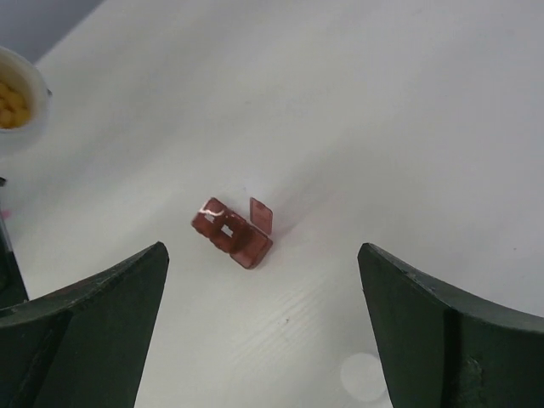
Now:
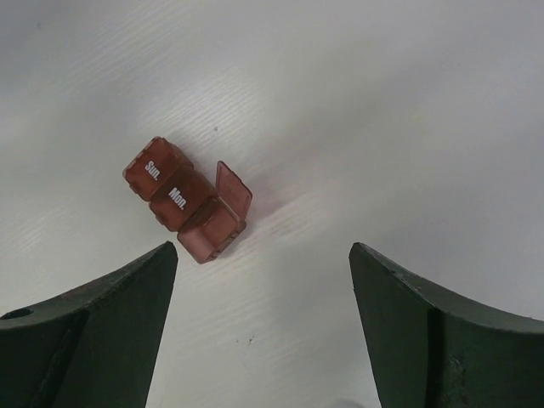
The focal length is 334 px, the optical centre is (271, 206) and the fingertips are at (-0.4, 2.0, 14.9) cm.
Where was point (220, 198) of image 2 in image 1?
[253, 225]
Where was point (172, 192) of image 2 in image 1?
[223, 228]
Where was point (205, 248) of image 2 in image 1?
[247, 262]
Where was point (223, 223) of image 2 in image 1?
[257, 243]
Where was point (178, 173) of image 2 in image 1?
[226, 216]
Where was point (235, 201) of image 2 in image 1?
[263, 222]
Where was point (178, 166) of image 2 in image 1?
[226, 211]
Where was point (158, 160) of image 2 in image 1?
[212, 211]
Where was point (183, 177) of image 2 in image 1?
[229, 217]
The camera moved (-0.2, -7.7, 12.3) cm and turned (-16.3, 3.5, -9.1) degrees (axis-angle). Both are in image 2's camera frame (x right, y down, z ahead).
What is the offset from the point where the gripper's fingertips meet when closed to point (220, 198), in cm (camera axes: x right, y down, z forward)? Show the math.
Match in image 1: (253, 225)
Lens distortion: small
Corrected for the turn = (253, 225) rotated by (16.3, -3.5, 9.1) degrees = (237, 124)
Disparity in y = 124 - 198 = -74 px
Pixels from centre = 124 - 206 = -82 px
Depth = (focal length * move down - pixels from centre * move ahead) / disparity = (334 * (-7.7) - (-82) * 12.3) / (-74) = (-2571.8 - (-1008.6)) / (-74) = -1563.2 / (-74) = 21.1 cm
Right of the camera = (x - centre x) * depth / focal length = (220 - 271) * 21.1 / 334 = -3.2 cm
Down from the camera = (y - centre y) * depth / focal length = (198 - 206) * 21.1 / 334 = -0.5 cm
Offset = (right, down, depth) - fingertips = (-3.2, -0.5, 21.1) - (-0.4, 2.0, 14.9) = (-2.8, -2.5, 6.2) cm
Between the fingers? no
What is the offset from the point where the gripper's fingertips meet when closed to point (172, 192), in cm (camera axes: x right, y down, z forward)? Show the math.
Match in image 1: (223, 228)
Lens distortion: small
Corrected for the turn = (223, 228) rotated by (16.3, -3.5, 9.1) degrees = (205, 122)
Disparity in y = 122 - 192 = -70 px
Pixels from centre = 122 - 206 = -84 px
Depth = (focal length * move down - pixels from centre * move ahead) / disparity = (334 * (-7.7) - (-84) * 12.3) / (-70) = (-2571.8 - (-1033.2)) / (-70) = -1538.6 / (-70) = 22.0 cm
Right of the camera = (x - centre x) * depth / focal length = (172 - 271) * 22.0 / 334 = -6.5 cm
Down from the camera = (y - centre y) * depth / focal length = (192 - 206) * 22.0 / 334 = -0.9 cm
Offset = (right, down, depth) - fingertips = (-6.5, -0.9, 22.0) - (-0.4, 2.0, 14.9) = (-6.1, -2.9, 7.1) cm
Between the fingers? no
